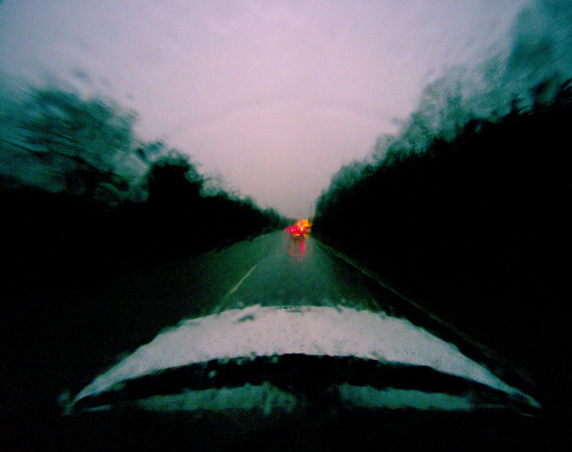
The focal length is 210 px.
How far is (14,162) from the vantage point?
8.08 metres

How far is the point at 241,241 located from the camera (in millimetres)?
22914

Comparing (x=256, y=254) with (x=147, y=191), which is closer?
(x=256, y=254)

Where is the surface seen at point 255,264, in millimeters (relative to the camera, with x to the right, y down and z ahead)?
(-1339, 1559, 8416)

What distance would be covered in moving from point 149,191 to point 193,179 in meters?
5.75

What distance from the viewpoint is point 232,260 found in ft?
31.1

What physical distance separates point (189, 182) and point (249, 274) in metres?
16.8

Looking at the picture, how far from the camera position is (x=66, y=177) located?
32.2 ft

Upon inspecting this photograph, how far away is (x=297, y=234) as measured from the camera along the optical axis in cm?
2538

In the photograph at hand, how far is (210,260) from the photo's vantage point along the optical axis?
32.8 feet

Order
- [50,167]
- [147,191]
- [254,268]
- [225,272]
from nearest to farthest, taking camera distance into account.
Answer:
[225,272] → [254,268] → [50,167] → [147,191]

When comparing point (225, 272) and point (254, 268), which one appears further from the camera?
point (254, 268)

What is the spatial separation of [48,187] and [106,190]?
2318mm

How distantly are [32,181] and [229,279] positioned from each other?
1003cm

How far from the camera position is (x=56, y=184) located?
10.0 m

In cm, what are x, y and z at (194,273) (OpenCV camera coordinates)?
(-314, 160, 706)

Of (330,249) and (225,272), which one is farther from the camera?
(330,249)

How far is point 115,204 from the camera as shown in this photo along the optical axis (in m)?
13.9

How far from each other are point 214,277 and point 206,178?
2322cm

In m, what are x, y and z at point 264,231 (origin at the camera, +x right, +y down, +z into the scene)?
(-5.43, 1.33, 44.94)

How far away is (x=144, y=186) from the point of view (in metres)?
16.4

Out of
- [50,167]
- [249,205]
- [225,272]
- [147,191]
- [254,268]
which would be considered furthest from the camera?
[249,205]

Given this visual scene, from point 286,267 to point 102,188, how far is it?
43.8 feet
